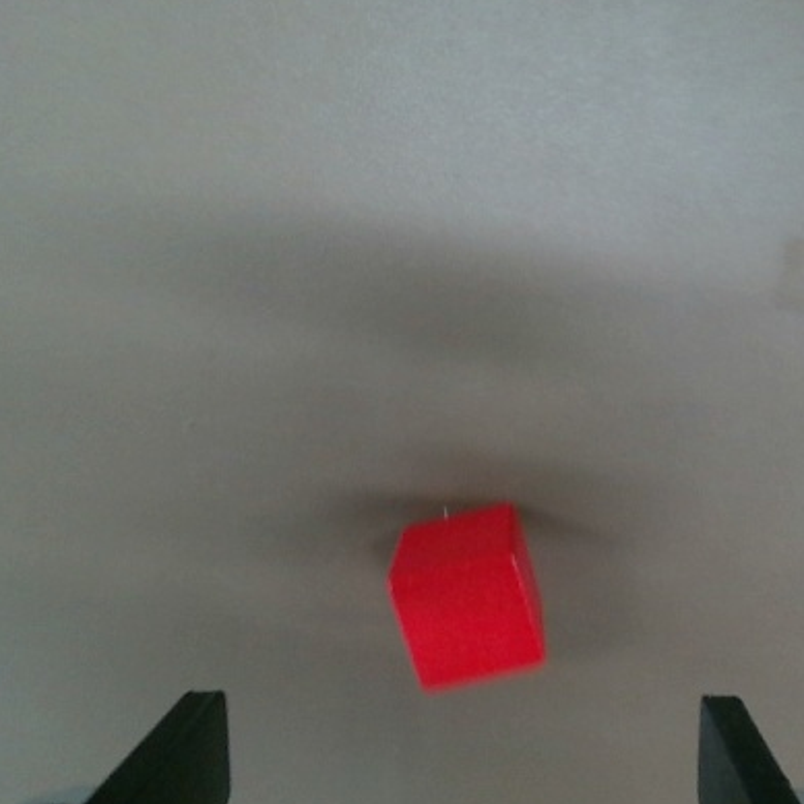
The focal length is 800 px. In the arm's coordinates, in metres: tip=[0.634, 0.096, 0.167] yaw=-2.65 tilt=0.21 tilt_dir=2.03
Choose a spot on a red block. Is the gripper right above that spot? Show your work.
Red block: at (466, 602)
Spot straight below the gripper: (494, 432)
Offset right in the picture ≈ -0.009 m
Offset up in the picture ≈ -0.044 m
Picture right, in the arm's axes = (cos(yaw), sin(yaw)) = (cos(-2.65), sin(-2.65)) = (-0.882, -0.472)
Picture up, in the arm's axes = (-sin(yaw), cos(yaw)) = (0.472, -0.882)
Move = offset right × picture right + offset up × picture up = -0.009 × (-0.882, -0.472) + (-0.044) × (0.472, -0.882) = (-0.013, 0.043) m
Goal = tip + move = (0.634, 0.096) + (-0.013, 0.043) = (0.621, 0.139) m
Distance to move = √((-0.013)² + 0.043²) = 0.045 m
Lined up (within 0.02 m)? 0.045 ≥ 0.02, so no
